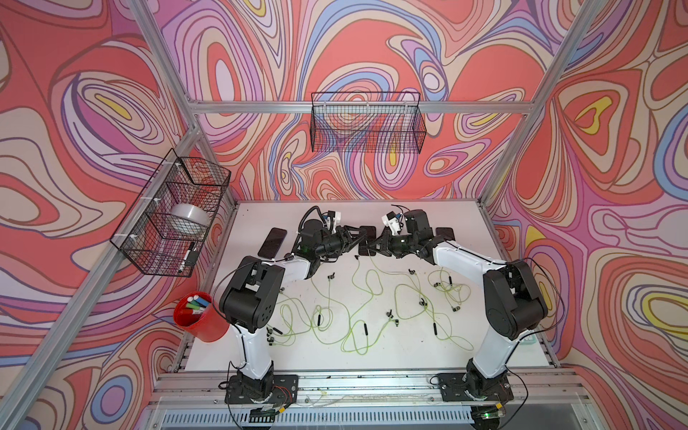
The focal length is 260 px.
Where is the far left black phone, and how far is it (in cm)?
(271, 245), 104.5 cm
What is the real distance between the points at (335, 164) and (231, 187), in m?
0.496
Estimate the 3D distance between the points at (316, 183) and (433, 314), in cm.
71.7
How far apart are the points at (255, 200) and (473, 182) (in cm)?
102.2
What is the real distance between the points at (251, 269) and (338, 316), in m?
0.447
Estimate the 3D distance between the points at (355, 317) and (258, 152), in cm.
74.7
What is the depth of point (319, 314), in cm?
89.2
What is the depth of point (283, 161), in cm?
110.3
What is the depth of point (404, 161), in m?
1.115
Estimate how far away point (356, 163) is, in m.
1.124
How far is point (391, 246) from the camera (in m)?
0.815
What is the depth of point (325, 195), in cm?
124.6
